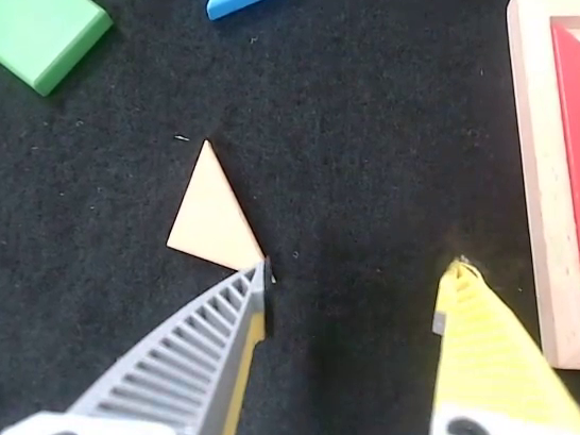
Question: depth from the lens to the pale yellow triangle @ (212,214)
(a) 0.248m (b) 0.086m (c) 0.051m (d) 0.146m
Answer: (d) 0.146m

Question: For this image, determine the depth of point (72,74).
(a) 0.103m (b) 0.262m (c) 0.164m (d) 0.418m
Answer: (c) 0.164m

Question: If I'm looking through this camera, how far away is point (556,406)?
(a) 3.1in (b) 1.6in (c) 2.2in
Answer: (a) 3.1in

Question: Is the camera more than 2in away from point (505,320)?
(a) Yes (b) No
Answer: (a) Yes

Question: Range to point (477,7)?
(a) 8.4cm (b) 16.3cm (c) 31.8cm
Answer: (b) 16.3cm

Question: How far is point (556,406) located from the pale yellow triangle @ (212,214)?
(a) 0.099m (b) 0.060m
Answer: (a) 0.099m

